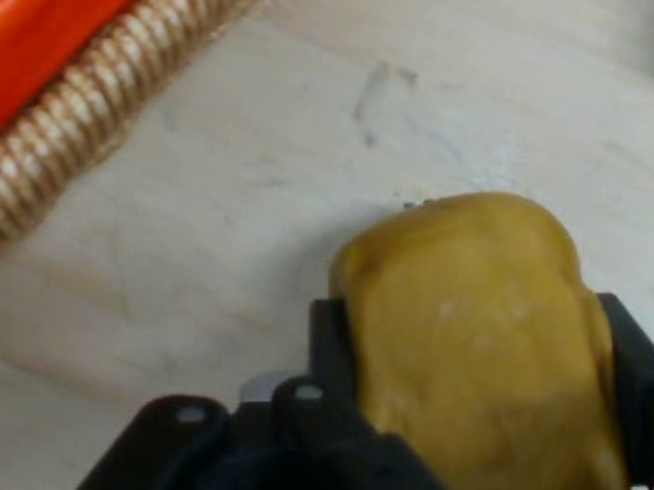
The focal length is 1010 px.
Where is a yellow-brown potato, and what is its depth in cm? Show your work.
Position in the image: (485, 345)
Endpoints: (359, 369), (612, 340)
Apparent size = √((612 - 359)² + (369 - 340)²) = 255 px
True size ≈ 4.3 cm
Distance from the camera = focal length · true size / apparent size = 1010 · 4.3 / 255 = 17.0 cm
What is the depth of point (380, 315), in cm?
17.5
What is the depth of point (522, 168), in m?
0.239
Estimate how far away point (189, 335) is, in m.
0.227
